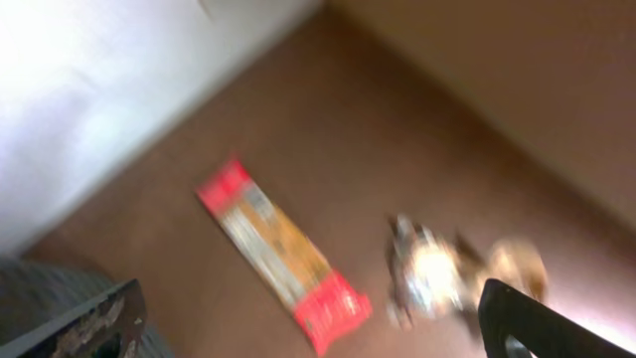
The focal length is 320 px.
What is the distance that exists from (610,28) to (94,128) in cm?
65.0

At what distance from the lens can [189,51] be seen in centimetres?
50.7

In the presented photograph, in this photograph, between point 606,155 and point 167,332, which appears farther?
point 167,332

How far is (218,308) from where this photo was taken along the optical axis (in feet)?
1.579

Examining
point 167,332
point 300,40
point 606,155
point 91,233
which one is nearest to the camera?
point 606,155

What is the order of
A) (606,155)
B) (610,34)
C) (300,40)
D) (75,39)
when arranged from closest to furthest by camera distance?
(610,34) < (75,39) < (606,155) < (300,40)

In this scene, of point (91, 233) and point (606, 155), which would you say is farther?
point (91, 233)

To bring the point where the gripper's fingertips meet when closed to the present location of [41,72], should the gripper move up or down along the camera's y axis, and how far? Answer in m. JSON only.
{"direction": "up", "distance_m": 0.160}

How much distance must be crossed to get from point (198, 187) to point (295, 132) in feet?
0.618

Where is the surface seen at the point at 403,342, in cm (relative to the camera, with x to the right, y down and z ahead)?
(12.4, 23.0, 44.8)

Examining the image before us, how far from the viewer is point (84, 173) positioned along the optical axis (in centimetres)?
52.6

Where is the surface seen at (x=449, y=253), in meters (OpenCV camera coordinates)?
(0.191, 0.106, 0.457)

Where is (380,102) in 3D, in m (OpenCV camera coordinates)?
(0.113, -0.131, 0.560)

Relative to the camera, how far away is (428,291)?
426 mm

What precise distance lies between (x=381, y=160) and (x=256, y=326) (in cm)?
31.8

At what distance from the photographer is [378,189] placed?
515 millimetres

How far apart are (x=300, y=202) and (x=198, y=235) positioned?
0.566 feet

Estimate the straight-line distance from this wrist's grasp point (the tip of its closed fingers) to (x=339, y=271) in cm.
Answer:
40.3

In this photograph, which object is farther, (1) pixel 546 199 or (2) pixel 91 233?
(2) pixel 91 233

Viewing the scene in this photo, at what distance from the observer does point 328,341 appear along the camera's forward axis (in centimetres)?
45.6

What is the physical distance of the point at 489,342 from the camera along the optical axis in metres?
0.086

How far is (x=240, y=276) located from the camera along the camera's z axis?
0.492 metres

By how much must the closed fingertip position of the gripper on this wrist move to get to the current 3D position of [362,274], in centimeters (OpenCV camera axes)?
(7.0, 10.9, 38.4)

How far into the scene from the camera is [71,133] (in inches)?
18.07

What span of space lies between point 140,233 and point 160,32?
31.3cm

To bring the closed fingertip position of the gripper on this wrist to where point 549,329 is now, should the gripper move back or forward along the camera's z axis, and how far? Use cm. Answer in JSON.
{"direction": "back", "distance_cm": 2.8}

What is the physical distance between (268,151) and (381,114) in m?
0.202
